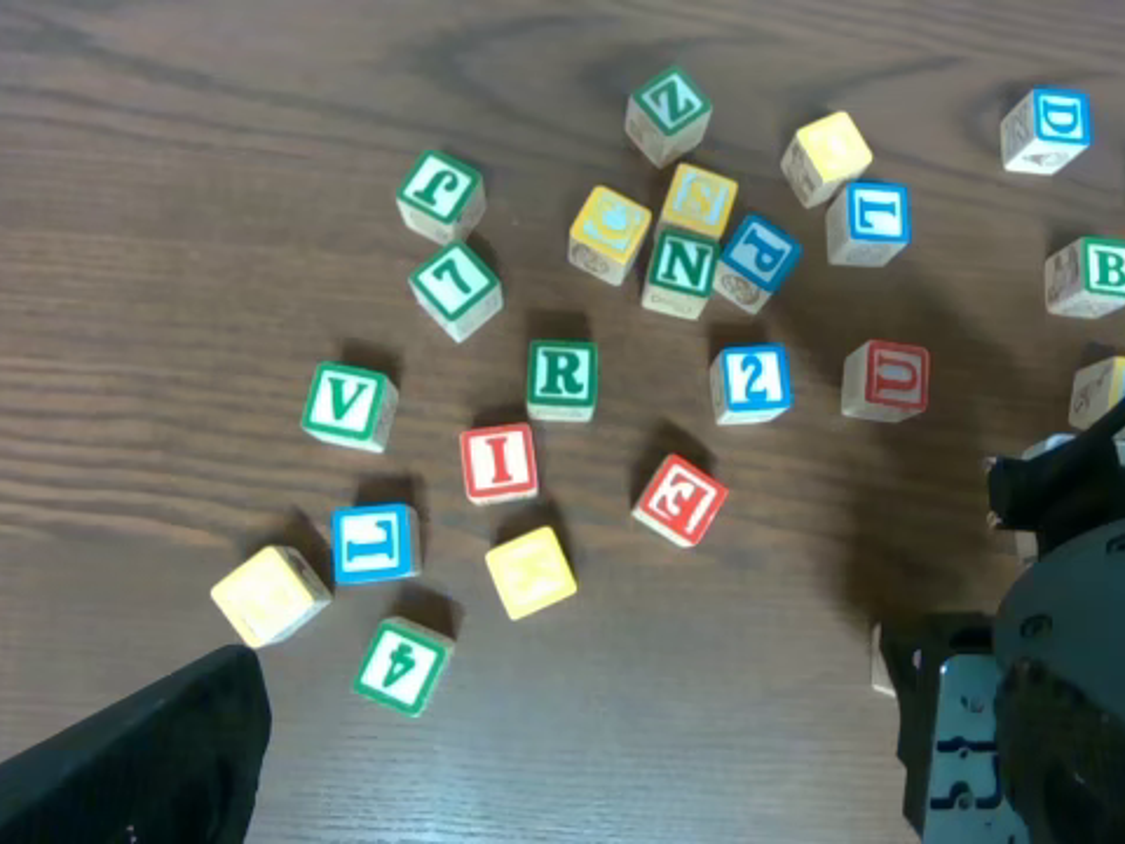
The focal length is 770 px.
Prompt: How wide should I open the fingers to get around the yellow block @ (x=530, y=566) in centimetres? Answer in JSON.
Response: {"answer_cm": 3.0}

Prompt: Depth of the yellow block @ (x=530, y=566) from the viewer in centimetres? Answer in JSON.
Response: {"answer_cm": 31.8}

